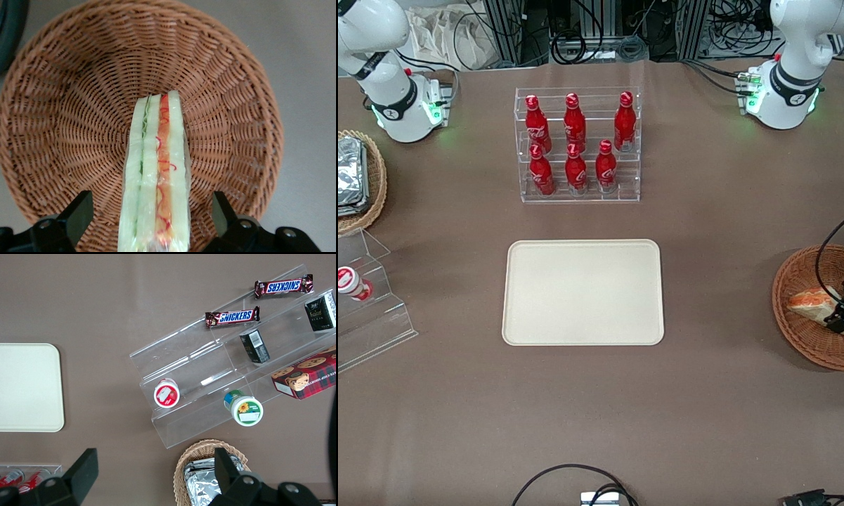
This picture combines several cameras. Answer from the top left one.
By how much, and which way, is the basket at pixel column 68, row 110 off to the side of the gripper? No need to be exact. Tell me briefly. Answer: My estimate is 0.11 meters to the left.
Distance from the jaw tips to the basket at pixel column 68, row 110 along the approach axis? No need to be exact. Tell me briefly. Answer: 0.10 meters more.
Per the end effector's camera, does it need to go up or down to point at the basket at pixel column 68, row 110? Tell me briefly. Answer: Up from the camera's view.
